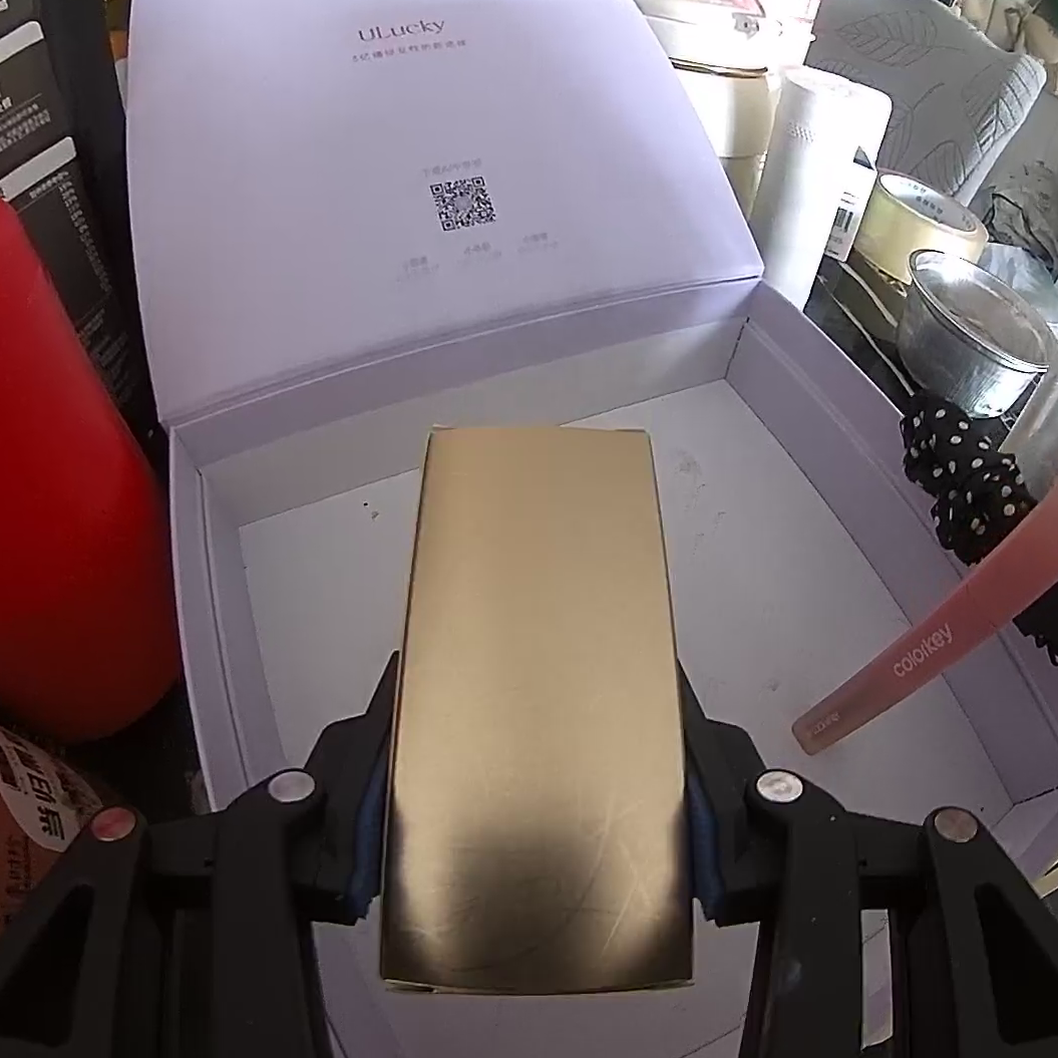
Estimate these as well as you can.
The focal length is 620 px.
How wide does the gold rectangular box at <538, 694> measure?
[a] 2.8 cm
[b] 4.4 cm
b
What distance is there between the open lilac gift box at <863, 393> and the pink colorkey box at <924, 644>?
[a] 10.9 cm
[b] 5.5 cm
a
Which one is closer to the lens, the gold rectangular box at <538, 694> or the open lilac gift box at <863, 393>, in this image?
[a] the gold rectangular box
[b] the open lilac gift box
a
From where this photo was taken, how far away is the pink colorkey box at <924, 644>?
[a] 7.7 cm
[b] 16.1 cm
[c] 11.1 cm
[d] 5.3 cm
c
